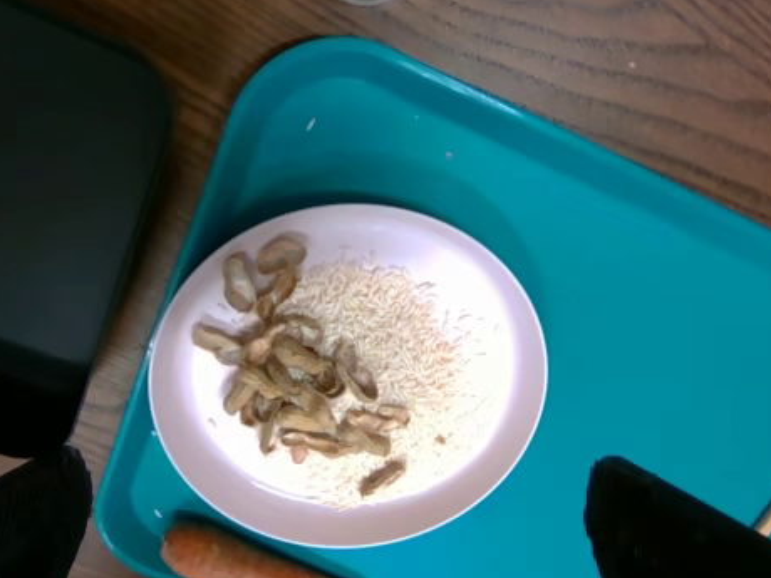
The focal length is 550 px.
**Which way must the camera pan, left or right, for the carrot to leave the frame without ever passing the middle?**
right

**If the camera were level and pointing due south, would the carrot be toward the east or west?**
east

